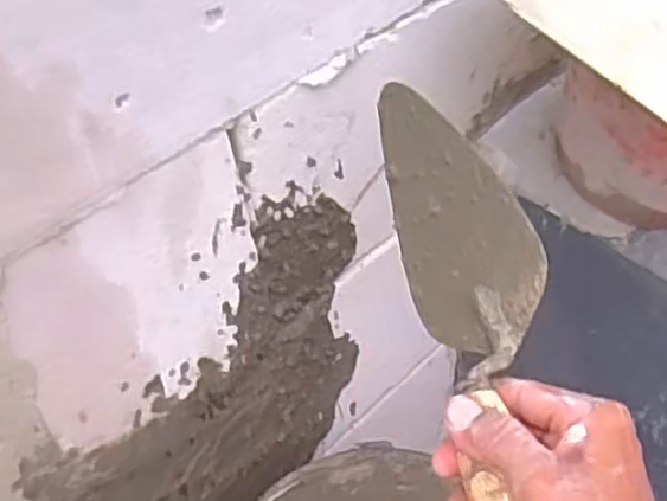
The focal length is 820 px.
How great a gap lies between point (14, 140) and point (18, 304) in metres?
0.090

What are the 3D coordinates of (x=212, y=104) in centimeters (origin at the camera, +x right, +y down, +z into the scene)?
(-6.5, -7.9, 50.1)

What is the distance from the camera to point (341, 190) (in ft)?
2.091

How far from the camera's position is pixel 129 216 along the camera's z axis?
1.613ft

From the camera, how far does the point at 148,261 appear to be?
0.518 metres

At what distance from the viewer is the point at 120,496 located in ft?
1.969

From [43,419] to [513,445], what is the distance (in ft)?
0.988

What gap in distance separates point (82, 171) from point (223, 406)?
0.245 metres

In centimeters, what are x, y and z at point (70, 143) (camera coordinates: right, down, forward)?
(-12.6, -4.9, 44.6)

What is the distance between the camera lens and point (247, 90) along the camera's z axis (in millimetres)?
514

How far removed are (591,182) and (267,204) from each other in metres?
0.294

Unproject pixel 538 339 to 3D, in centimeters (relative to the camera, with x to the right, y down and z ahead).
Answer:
(21.3, 9.2, 82.8)

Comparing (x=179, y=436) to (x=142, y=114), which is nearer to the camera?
(x=142, y=114)

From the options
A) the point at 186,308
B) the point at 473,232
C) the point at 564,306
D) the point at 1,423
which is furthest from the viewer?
the point at 564,306

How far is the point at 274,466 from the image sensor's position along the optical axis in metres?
0.738

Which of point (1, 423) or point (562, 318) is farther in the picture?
point (562, 318)

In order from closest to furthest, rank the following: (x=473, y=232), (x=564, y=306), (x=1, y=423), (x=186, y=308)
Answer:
(x=473, y=232) → (x=1, y=423) → (x=186, y=308) → (x=564, y=306)

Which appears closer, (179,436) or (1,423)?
(1,423)

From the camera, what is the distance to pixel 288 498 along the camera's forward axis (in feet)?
2.183

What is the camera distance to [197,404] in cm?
61.6

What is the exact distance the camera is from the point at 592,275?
74.1cm

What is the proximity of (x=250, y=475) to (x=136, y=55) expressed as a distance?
0.395 metres

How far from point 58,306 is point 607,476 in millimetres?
314
